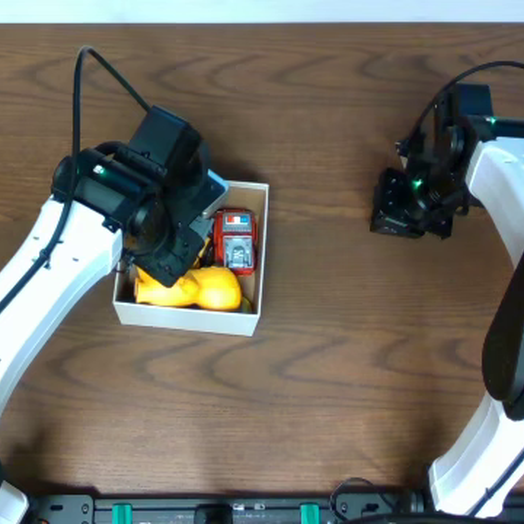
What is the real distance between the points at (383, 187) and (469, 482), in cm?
35.5
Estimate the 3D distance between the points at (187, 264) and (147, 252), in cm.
5.4
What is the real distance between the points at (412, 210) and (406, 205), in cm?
0.9
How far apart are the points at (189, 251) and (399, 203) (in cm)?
29.6
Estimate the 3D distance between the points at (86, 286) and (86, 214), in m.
0.056
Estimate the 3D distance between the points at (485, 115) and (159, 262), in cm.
39.0
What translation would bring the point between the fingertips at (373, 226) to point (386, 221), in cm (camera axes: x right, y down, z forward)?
-1.2, 0.0, -9.4
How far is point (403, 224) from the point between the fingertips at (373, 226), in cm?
9.9
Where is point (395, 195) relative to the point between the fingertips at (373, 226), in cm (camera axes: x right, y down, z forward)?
-0.2, -3.2, -9.8
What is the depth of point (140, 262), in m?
0.693
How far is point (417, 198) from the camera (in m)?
0.783
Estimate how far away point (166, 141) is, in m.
0.580
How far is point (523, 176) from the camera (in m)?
0.583
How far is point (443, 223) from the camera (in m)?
0.825
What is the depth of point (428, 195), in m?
0.765
